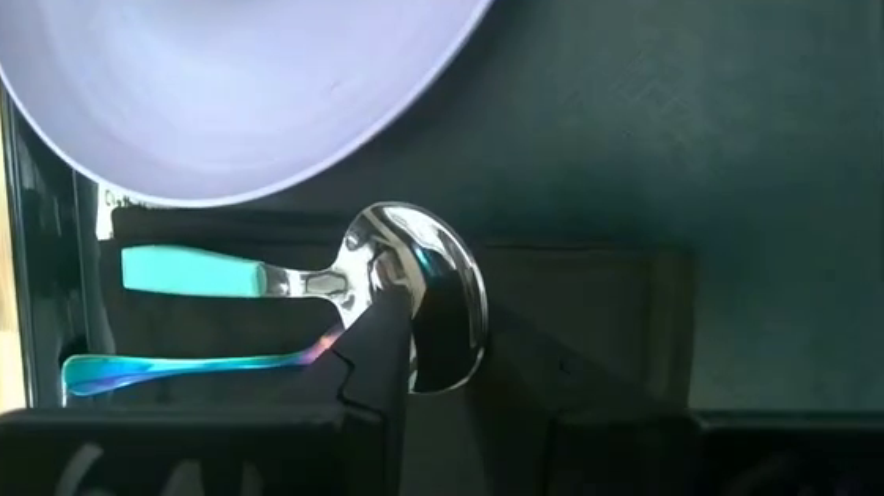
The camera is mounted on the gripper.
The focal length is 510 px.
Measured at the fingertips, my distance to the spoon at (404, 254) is 12 mm.
